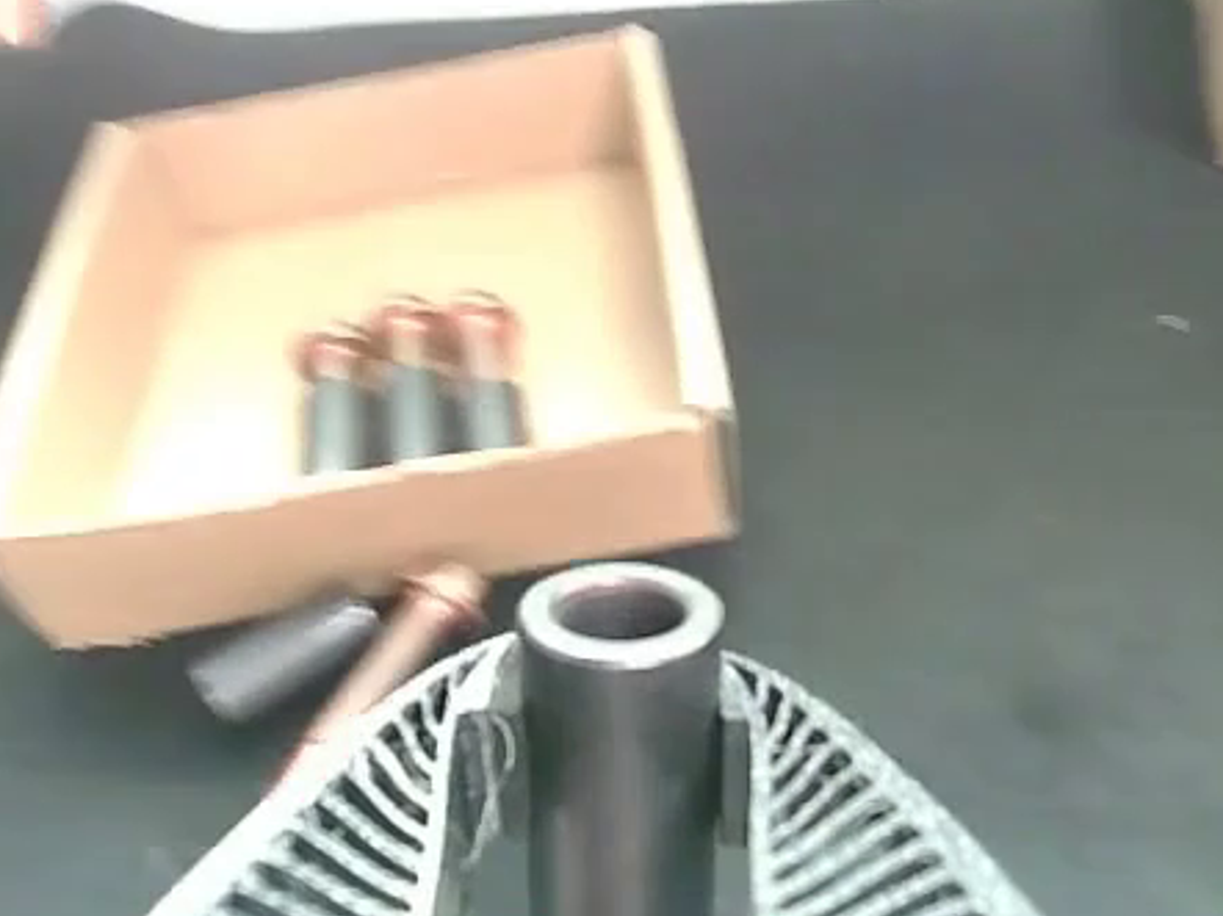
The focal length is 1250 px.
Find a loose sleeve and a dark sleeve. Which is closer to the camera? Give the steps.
Loose sleeve: at (286, 654), depth ≈ 26.0 cm
Dark sleeve: at (618, 784), depth ≈ 12.0 cm
Comparison: 12.0 < 26.0
Closer to the camera: dark sleeve
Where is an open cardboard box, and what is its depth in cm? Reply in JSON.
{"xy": [385, 524], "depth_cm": 25.5}
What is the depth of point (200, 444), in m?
0.318
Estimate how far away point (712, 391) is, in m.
0.250
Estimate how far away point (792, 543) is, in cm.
27.8
